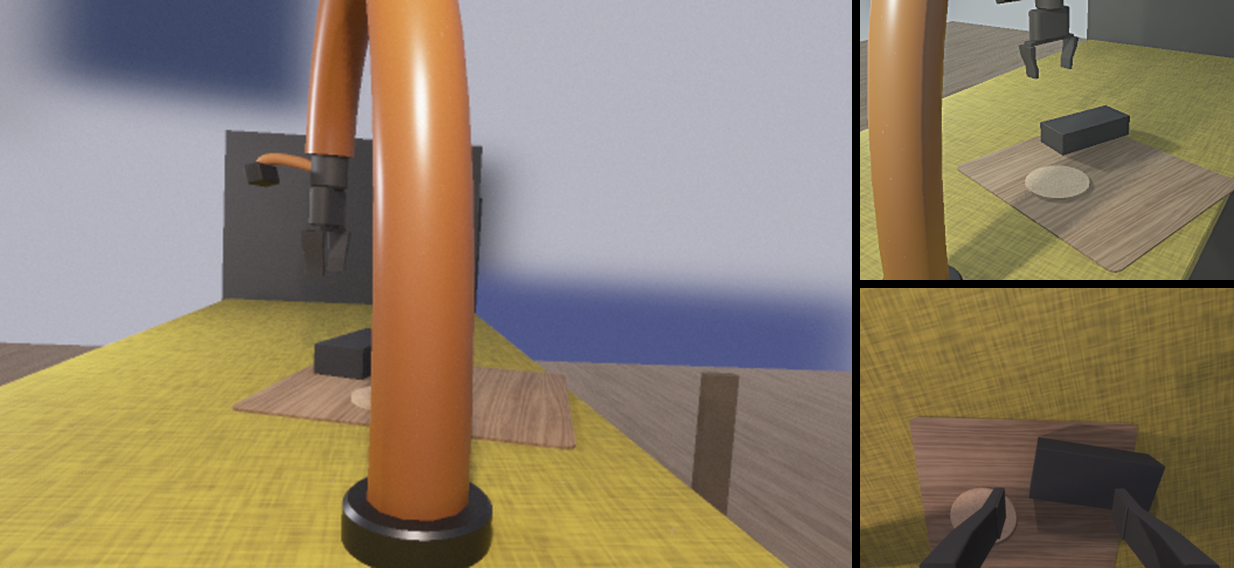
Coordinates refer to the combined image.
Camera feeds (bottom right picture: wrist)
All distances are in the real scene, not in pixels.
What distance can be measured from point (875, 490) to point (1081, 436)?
0.990 ft

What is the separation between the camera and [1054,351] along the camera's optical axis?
0.218 m

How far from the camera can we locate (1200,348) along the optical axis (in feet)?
0.721

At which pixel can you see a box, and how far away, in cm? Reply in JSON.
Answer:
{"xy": [1092, 474], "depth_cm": 21.5}

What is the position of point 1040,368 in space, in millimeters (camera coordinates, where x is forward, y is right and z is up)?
(223, -8, 72)

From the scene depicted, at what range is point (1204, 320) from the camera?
0.212 meters

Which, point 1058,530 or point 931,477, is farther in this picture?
point 1058,530

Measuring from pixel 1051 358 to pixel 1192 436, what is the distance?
0.216 meters

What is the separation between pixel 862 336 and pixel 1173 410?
386 millimetres

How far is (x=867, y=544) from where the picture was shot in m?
0.287

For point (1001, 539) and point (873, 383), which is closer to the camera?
point (873, 383)

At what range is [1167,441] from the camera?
250 millimetres

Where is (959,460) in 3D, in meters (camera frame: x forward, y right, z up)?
(0.249, -0.119, -0.045)

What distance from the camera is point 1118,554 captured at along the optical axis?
302 mm

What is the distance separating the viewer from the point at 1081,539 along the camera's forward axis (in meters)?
0.288

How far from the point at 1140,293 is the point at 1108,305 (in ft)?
0.117

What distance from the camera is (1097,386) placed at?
0.753 ft

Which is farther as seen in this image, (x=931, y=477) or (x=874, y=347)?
(x=931, y=477)
